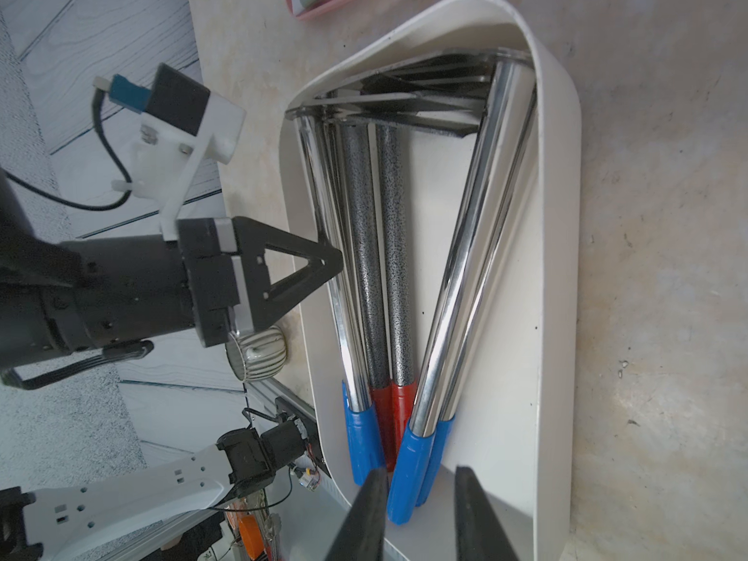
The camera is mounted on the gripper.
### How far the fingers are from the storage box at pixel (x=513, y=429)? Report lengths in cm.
~19.9cm

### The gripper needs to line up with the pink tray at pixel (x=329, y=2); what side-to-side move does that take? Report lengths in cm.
9.3cm left

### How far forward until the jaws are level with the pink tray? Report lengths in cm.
~32.8cm

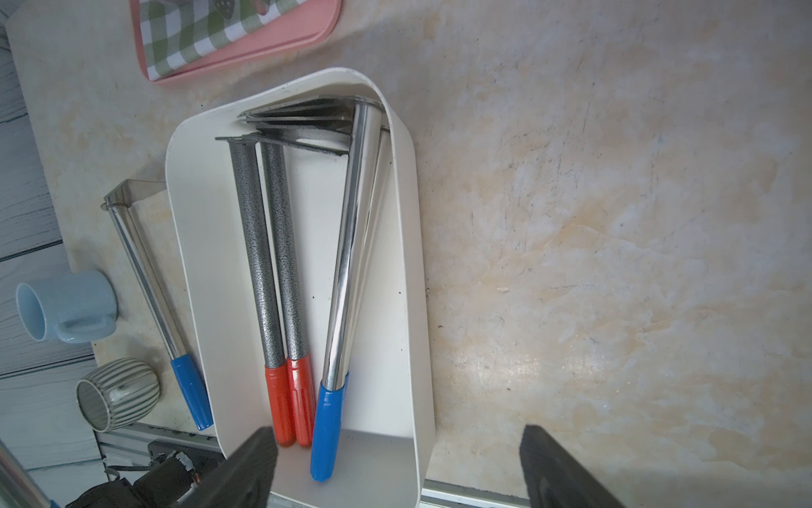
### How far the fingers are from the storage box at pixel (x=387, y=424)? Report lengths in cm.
~26.6cm

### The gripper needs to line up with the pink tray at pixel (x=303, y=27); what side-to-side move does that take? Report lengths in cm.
10.3cm left

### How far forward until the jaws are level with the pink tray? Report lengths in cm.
~29.7cm

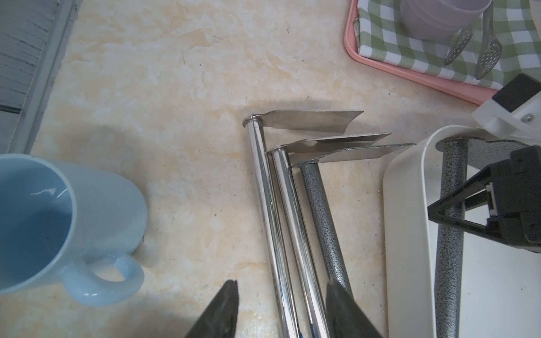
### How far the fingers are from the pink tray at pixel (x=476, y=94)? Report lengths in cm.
~42.0cm

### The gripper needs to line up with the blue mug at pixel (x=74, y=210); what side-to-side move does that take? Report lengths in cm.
14.2cm left

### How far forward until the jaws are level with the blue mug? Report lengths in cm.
~4.6cm

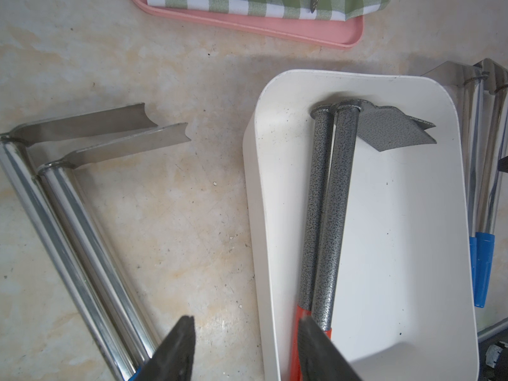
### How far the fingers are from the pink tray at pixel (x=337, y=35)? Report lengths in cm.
~35.5cm

